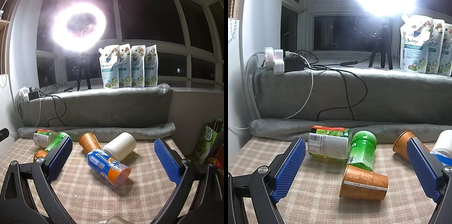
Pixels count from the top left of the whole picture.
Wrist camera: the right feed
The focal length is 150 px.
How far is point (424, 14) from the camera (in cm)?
99.1
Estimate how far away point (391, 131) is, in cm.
41.8
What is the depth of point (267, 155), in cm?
33.3
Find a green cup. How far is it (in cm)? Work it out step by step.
Position in the image: (363, 151)
Opposite edges: (350, 147), (374, 152)
Span in pixels = √((374 - 350)² + (152 - 147)²) = 25 px
Actual span ≈ 5.6 cm
Distance from the camera = focal length × actual span / span in pixels = 150 × 5.6 / 25 = 33.6 cm
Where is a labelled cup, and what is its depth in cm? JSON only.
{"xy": [328, 142], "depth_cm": 31.8}
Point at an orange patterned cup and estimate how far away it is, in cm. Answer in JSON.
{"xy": [363, 183], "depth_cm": 23.0}
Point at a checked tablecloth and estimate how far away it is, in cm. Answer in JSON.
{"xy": [320, 209], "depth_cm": 21.8}
